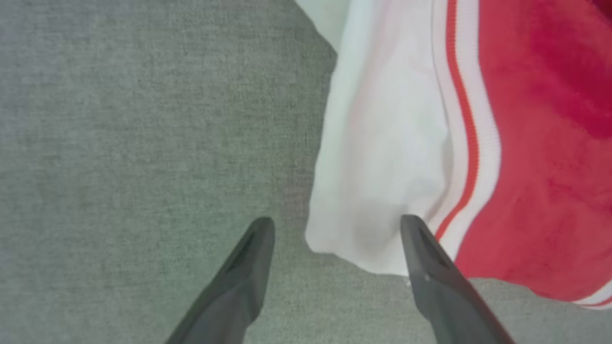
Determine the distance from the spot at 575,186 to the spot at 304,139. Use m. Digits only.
0.104
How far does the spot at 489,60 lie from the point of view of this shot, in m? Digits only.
0.100
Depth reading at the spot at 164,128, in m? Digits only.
0.108
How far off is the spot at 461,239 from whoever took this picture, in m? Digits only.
0.116
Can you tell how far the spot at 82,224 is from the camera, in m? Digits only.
0.116
